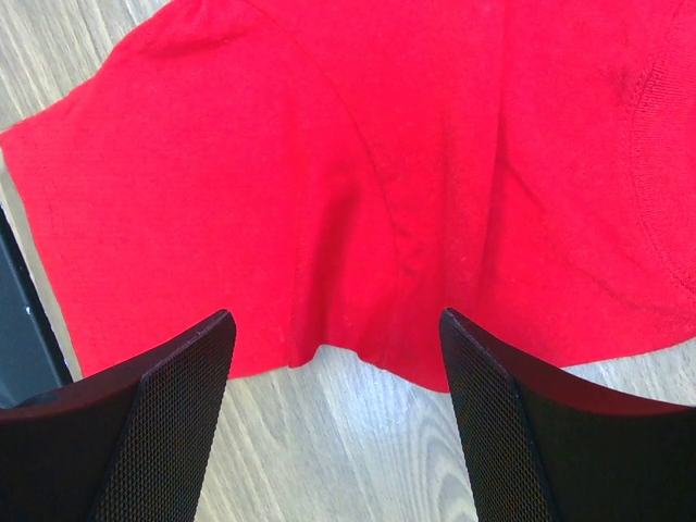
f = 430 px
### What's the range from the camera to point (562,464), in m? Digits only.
0.063

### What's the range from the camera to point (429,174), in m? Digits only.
0.183

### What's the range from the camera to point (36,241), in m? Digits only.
0.234

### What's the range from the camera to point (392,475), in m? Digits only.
0.211

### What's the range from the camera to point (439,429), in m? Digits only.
0.203

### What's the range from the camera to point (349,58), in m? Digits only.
0.183

